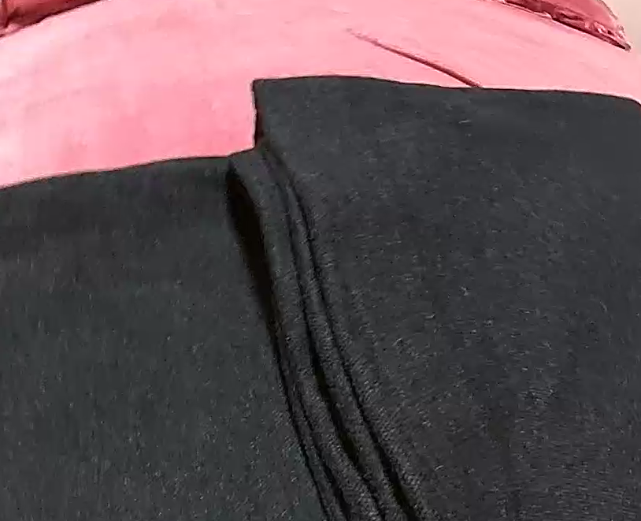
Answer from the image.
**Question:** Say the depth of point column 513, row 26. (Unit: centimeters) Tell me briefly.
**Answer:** In camera coordinates, point column 513, row 26 has a depth of 78.7 cm.

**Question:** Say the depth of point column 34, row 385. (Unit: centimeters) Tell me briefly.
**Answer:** In camera coordinates, point column 34, row 385 has a depth of 12.9 cm.

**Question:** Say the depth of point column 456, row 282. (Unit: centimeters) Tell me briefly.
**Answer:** In camera coordinates, point column 456, row 282 has a depth of 15.5 cm.

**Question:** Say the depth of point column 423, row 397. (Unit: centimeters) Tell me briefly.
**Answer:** In camera coordinates, point column 423, row 397 has a depth of 12.2 cm.

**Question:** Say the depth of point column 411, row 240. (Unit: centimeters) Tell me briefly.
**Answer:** In camera coordinates, point column 411, row 240 has a depth of 16.4 cm.

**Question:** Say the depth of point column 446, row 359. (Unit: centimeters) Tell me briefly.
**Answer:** In camera coordinates, point column 446, row 359 has a depth of 13.3 cm.

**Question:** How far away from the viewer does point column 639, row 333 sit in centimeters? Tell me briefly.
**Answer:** Relative to the camera, point column 639, row 333 sits at a depth of 15.3 cm.

